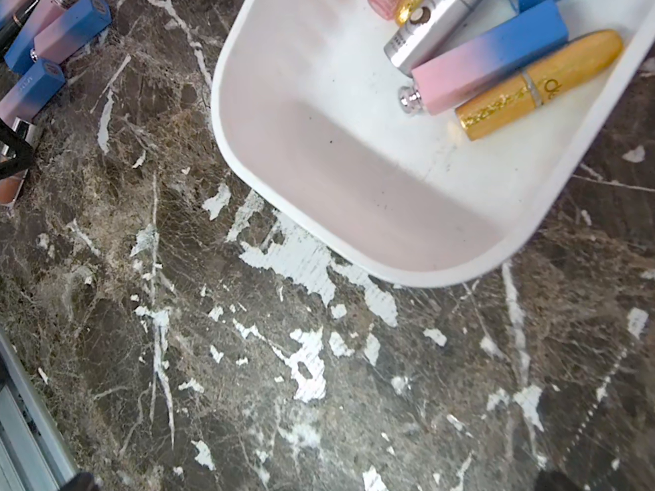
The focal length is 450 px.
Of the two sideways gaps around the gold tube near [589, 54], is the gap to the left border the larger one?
Yes.
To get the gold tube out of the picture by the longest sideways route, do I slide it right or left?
Left.
